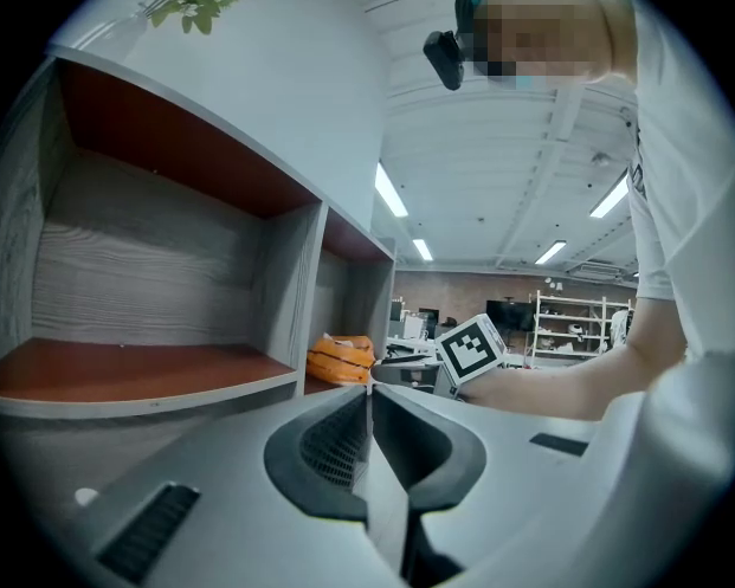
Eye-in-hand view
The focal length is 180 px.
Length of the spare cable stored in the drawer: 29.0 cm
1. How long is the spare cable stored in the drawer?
The spare cable is 29.0 cm long.
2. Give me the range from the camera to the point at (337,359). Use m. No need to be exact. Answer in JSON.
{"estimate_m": 0.31}
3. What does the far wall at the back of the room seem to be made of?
It seems to be made of brick.
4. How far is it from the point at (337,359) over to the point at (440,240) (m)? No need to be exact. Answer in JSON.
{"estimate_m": 4.24}
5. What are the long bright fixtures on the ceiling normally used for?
Lighting the room
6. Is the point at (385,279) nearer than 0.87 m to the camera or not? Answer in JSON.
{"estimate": true}
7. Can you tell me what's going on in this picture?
A gripper's camera looks past its jaws at a shelving unit holding something orange, while a person in a white top reaches out beside it in an office-like room.
